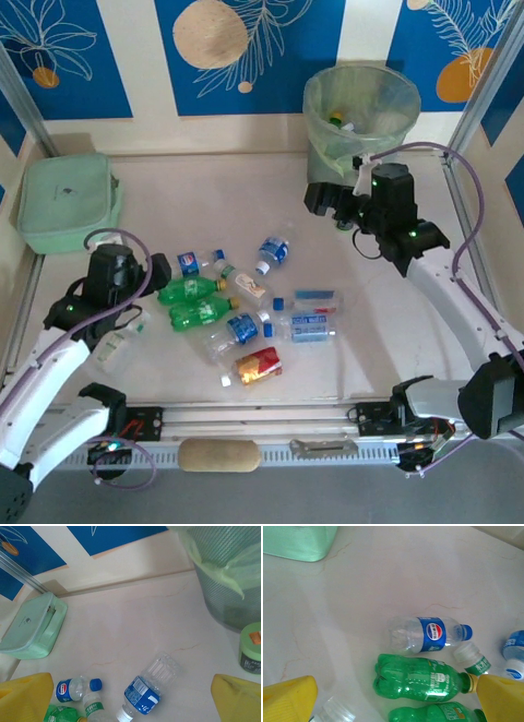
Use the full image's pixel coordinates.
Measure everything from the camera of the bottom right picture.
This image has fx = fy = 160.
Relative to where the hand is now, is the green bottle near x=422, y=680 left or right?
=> right
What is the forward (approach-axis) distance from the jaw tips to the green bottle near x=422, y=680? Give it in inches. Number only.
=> 3.4
